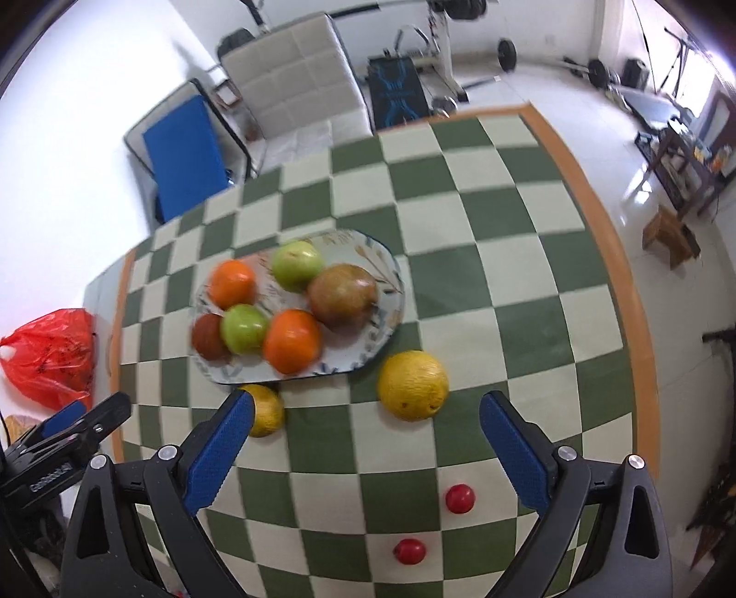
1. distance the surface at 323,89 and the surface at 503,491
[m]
1.104 m
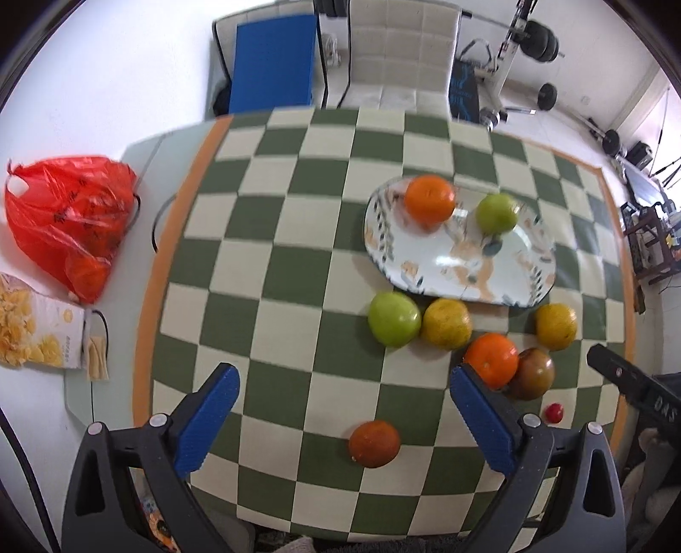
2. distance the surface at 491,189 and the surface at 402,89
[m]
0.773 m
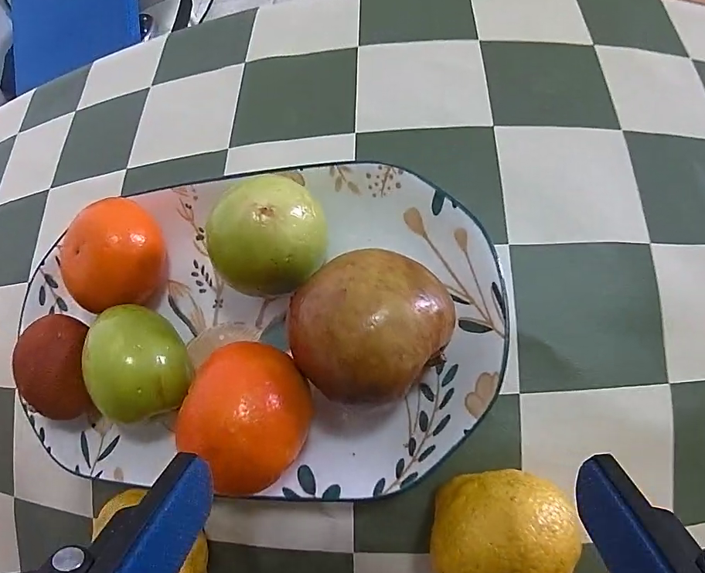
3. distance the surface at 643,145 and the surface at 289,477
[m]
0.262 m
